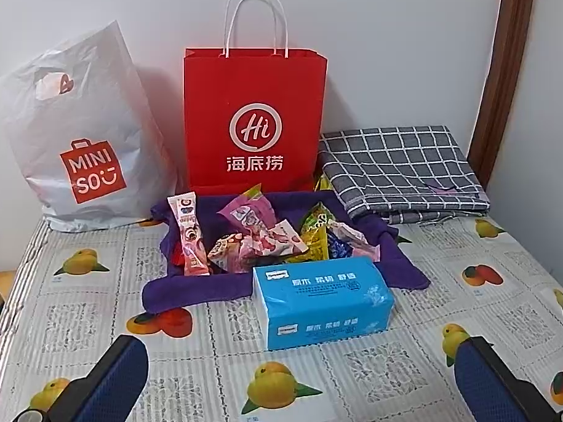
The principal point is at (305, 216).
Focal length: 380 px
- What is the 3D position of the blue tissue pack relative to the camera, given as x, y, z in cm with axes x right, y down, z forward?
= (2.5, 8.2, 41.3)
